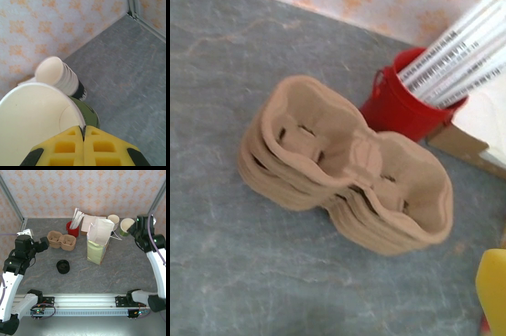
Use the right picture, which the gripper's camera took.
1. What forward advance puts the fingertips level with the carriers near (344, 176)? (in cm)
21.0 centimeters.
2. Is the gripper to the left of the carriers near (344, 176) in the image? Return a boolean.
True
